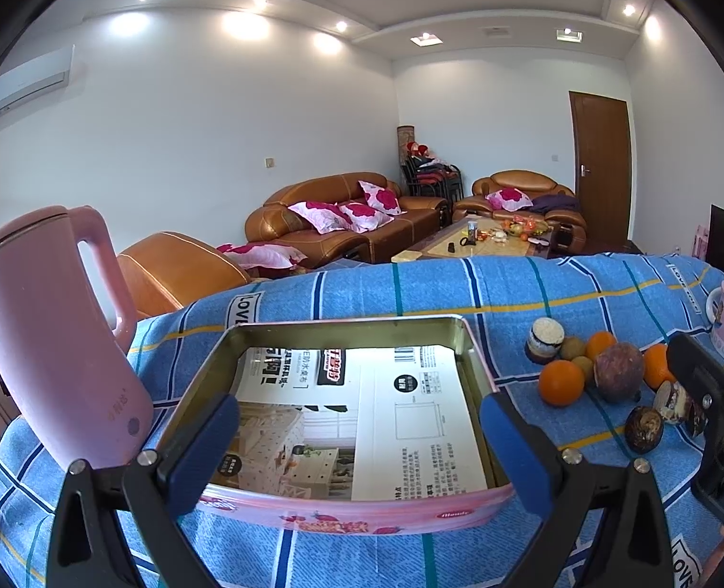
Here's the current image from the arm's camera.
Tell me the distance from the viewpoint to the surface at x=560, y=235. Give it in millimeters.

Close to 2493mm.

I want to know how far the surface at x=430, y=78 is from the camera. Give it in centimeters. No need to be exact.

The depth is 341cm.

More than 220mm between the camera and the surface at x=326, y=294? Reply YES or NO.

YES

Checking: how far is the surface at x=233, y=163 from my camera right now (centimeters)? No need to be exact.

Around 210cm.

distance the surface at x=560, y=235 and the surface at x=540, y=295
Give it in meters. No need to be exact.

Straight line: 2.99m.

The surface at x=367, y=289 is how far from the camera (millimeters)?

Somewhere near 287mm.

